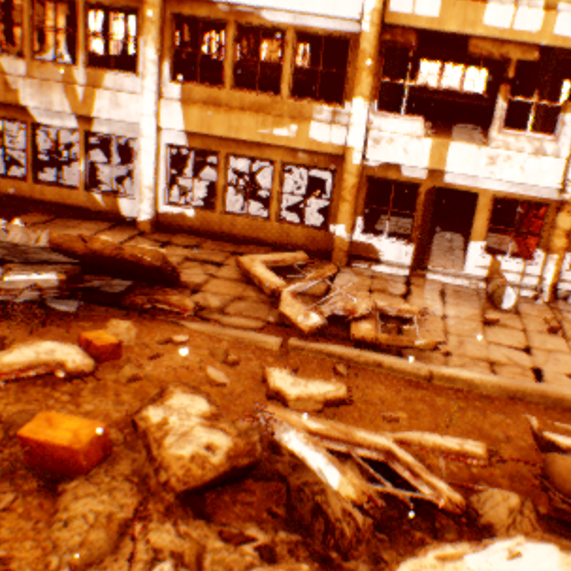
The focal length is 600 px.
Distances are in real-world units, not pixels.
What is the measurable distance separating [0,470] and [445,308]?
908 cm

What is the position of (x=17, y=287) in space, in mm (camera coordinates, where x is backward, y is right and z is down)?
(-10273, -4195, -22)

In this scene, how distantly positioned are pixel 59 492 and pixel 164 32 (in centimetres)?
1131

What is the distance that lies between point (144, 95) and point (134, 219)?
320 cm

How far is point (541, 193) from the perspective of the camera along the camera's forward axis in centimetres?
1319

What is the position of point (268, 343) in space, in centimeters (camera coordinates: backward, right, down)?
(-1029, -22, 94)

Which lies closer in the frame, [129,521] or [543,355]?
[129,521]

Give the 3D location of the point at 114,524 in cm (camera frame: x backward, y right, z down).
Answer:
(-541, -139, 198)

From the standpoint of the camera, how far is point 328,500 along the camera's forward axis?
18.6 feet

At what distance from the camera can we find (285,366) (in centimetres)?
903

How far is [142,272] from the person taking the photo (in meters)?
11.4

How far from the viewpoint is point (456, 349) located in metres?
10.9

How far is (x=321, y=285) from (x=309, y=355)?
10.9 feet

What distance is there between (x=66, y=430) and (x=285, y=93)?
392 inches

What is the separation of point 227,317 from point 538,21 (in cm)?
889

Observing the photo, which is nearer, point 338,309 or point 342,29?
point 338,309

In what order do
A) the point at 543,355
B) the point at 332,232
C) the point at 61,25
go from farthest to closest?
the point at 61,25
the point at 332,232
the point at 543,355

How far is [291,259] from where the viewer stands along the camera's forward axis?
45.1 feet

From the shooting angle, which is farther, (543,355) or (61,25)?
(61,25)

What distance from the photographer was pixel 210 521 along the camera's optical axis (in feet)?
19.0

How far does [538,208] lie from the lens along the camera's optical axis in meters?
19.0

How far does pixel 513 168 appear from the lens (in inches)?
514

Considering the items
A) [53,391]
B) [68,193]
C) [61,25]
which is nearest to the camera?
[53,391]
